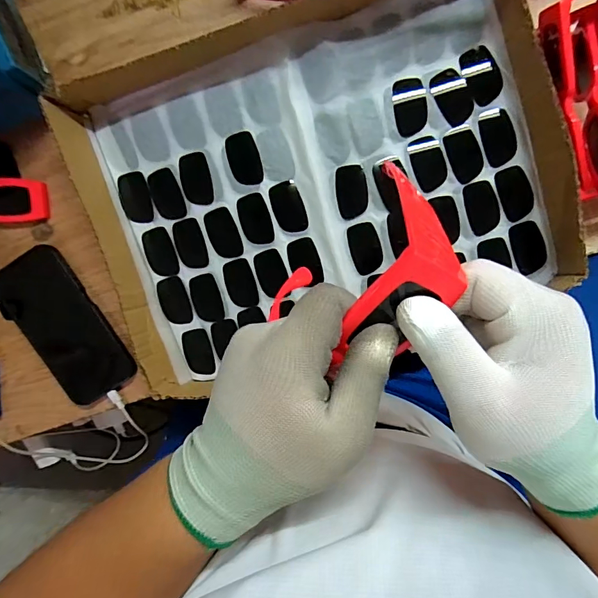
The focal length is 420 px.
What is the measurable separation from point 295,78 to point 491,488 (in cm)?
38.6

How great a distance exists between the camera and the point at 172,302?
45.0 centimetres

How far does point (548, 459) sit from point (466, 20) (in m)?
0.389

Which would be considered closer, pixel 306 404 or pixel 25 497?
pixel 306 404

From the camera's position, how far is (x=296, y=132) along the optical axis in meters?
0.421

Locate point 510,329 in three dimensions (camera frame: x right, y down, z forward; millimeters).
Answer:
(97, 15, 181)

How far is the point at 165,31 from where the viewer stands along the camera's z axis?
44.5 centimetres

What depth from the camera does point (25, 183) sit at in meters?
0.466

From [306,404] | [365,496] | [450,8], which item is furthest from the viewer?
[450,8]

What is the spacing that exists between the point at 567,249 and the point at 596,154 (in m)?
0.085

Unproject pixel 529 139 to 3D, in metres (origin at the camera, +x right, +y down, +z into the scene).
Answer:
(0.212, -0.143, 0.379)

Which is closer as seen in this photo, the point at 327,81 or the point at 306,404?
the point at 306,404

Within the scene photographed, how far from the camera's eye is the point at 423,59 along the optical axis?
40.0 cm

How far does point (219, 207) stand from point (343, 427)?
305 mm

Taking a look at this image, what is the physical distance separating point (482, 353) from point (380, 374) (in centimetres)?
4.8

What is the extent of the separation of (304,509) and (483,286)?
0.566ft

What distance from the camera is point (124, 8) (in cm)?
44.6

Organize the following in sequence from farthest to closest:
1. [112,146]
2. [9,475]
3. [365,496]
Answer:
[9,475]
[112,146]
[365,496]

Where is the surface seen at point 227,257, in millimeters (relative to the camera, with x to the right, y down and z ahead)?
(-70, -39, 441)

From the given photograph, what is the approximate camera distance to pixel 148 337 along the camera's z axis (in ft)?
1.406

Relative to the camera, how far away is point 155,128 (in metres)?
0.441

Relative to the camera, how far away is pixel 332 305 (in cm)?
19.2
